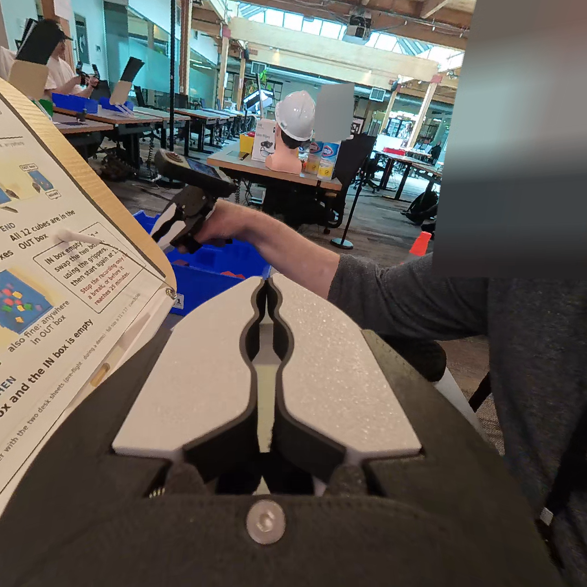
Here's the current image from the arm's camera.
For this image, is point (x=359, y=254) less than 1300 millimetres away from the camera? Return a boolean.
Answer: false
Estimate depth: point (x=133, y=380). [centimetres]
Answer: 7.4 centimetres
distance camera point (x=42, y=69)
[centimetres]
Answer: 201.1 centimetres
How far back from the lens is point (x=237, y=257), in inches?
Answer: 26.7 inches
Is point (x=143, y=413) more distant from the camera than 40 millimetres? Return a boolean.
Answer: true
